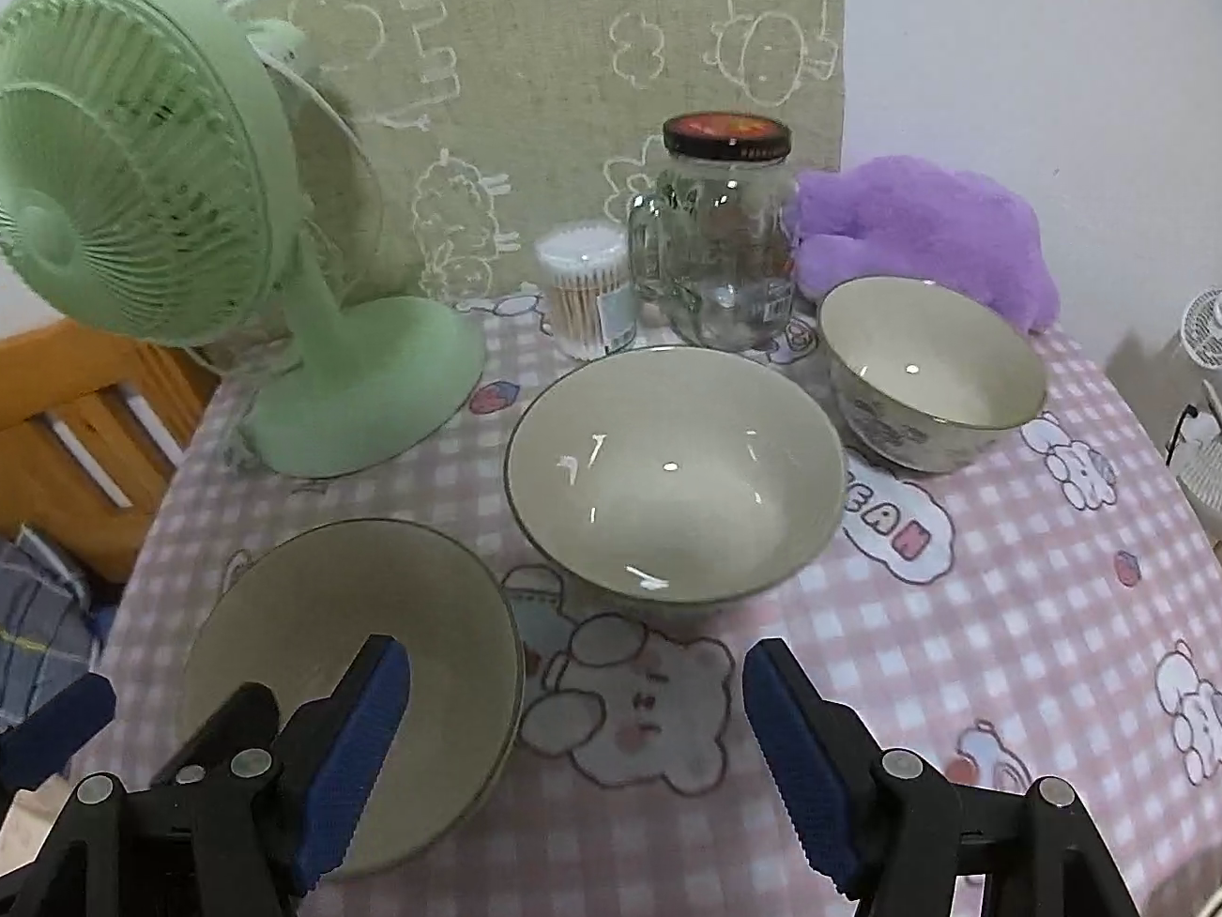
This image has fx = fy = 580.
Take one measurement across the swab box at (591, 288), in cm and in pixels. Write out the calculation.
Real span ≈ 5.3 cm
Edges: (544, 297), (631, 282)
Apparent span = sqrt((631 - 544)^2 + (297 - 282)^2) = 88 px
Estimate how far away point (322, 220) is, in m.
0.370
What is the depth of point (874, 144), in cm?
32.5
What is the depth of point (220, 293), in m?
0.206
